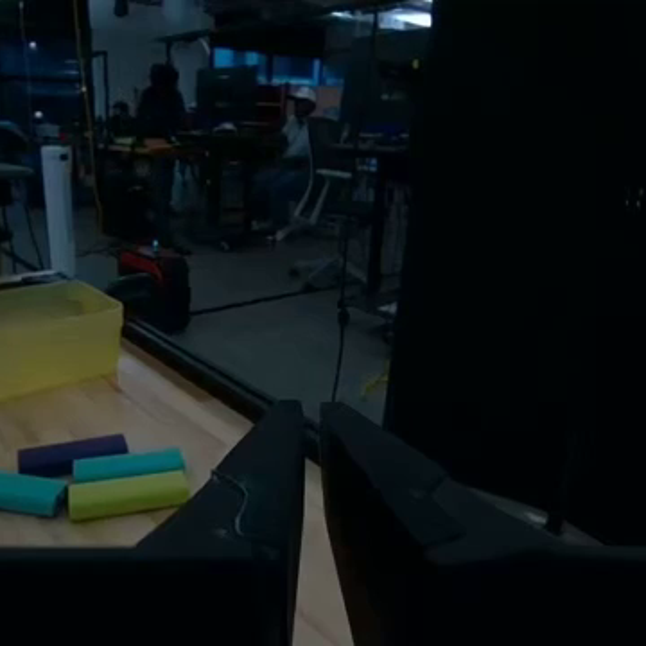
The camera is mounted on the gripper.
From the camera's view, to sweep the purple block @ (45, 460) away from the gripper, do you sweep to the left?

Yes

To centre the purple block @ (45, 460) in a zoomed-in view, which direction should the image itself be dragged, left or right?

Right

